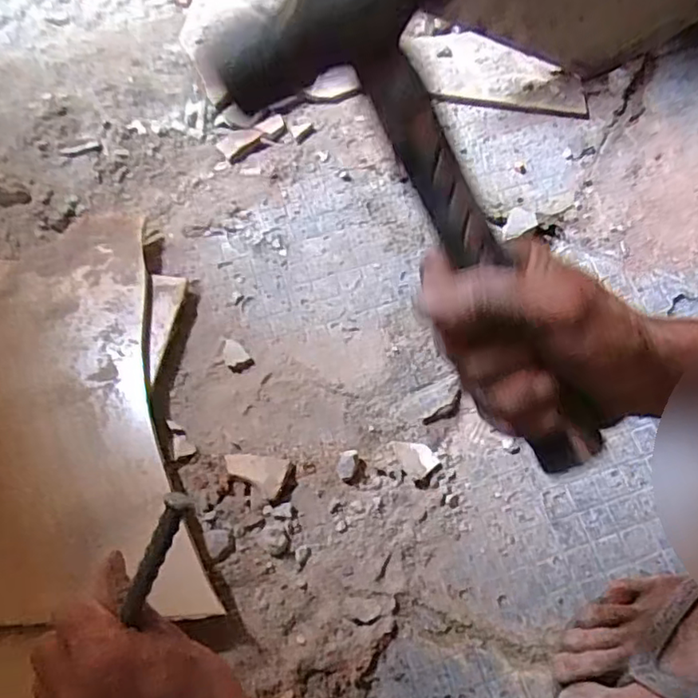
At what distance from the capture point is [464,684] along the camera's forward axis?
44.7cm

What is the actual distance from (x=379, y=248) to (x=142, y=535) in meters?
0.360

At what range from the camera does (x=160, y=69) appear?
2.606 feet

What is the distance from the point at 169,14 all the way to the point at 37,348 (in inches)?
20.69

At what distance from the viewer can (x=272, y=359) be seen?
1.938ft

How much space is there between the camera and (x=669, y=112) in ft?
2.322

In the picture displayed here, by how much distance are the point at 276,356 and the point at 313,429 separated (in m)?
0.084

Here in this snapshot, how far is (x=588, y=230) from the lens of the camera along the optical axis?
643mm

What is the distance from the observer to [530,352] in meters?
0.282

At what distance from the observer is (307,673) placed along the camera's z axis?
1.503 ft

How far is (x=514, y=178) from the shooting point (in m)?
0.678

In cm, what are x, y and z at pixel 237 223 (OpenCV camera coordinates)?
(-11.8, -13.3, 67.4)

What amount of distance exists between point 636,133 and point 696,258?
180 millimetres

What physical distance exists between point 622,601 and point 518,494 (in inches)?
4.62

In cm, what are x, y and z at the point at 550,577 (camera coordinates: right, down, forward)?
(16.7, 19.0, 47.9)

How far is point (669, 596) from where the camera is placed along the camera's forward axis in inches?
16.84

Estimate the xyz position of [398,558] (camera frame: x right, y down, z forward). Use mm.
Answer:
(41, 174, 492)

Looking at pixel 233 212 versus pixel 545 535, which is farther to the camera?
pixel 233 212

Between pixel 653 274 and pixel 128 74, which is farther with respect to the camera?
pixel 128 74

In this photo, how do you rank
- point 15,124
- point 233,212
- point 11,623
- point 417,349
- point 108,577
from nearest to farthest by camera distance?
point 108,577 < point 11,623 < point 417,349 < point 233,212 < point 15,124

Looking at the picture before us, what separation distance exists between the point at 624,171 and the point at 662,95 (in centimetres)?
13.4

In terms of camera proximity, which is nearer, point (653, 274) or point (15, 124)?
point (653, 274)

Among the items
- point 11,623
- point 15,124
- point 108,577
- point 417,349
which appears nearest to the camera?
point 108,577
